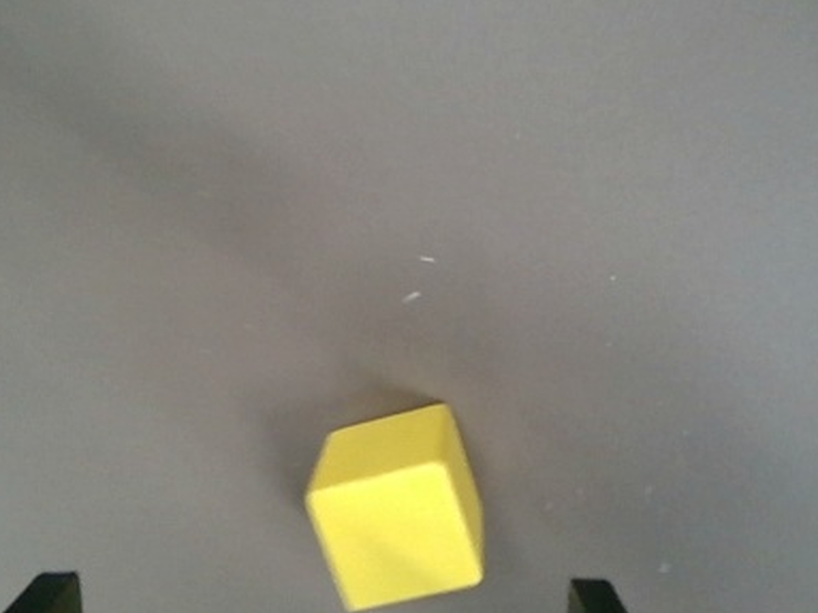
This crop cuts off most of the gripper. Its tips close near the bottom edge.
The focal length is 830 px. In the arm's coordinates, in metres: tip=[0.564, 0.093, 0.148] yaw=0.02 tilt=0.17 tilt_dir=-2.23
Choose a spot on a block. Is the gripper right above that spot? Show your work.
Block: at (398, 511)
Spot straight below the gripper: (399, 355)
Error right in the image ~ 0.003 m
Error up in the image ~ -0.037 m
Image right, in the arm's axes = (cos(yaw), sin(yaw)) = (cos(0.02), sin(0.02)) = (1.000, 0.020)
Image up, in the arm's axes = (-sin(yaw), cos(yaw)) = (-0.020, 1.000)
Move = error right * image right + error up * image up = 0.003 * (1.000, 0.020) + (-0.037) * (-0.020, 1.000) = (0.004, -0.037) m
Goal = tip + move = (0.564, 0.093) + (0.004, -0.037) = (0.568, 0.056) m
Distance to move = sqrt(0.004**2 + (-0.037)**2) = 0.037 m
Lined up (within 0.02 m)? 0.037 >= 0.02, so no
